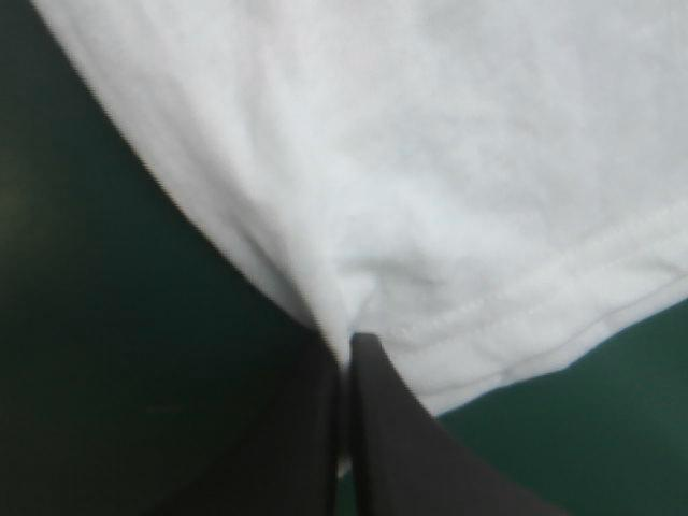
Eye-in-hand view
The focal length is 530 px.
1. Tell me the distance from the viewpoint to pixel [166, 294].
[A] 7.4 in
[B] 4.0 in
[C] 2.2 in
B
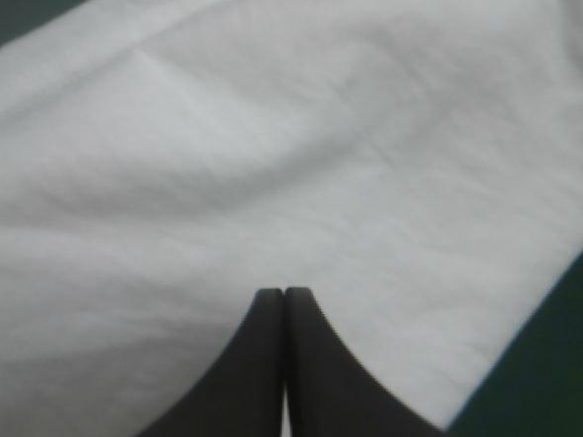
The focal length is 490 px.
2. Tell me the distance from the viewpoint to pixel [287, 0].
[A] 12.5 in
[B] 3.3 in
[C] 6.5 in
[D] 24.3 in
C
